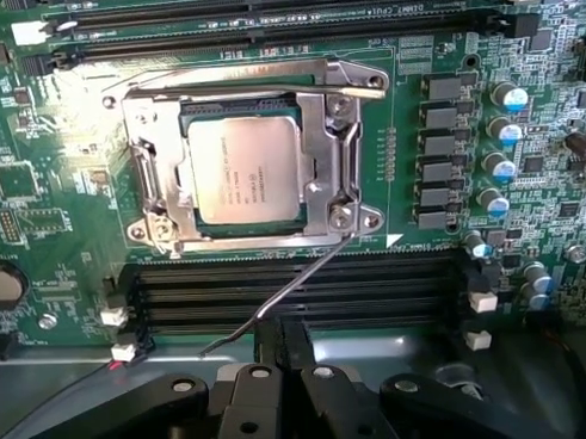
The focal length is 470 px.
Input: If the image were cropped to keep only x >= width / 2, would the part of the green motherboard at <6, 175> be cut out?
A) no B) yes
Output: B
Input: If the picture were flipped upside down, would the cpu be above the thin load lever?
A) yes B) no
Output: B
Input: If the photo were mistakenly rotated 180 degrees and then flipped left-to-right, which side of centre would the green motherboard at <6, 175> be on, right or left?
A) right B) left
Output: B
